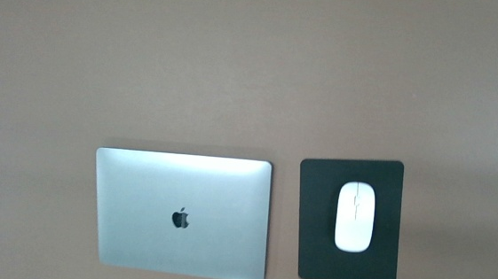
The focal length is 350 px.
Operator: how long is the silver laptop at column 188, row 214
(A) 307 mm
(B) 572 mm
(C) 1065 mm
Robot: A
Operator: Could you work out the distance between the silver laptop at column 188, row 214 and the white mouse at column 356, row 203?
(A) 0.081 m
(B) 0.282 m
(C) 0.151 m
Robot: B
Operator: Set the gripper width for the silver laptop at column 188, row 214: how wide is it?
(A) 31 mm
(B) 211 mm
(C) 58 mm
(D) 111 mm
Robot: B
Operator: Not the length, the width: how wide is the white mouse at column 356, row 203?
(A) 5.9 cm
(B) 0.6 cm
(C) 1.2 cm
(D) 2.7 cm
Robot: A
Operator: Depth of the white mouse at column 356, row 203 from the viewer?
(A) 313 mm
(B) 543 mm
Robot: B
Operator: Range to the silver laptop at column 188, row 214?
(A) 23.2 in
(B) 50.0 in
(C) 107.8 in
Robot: A
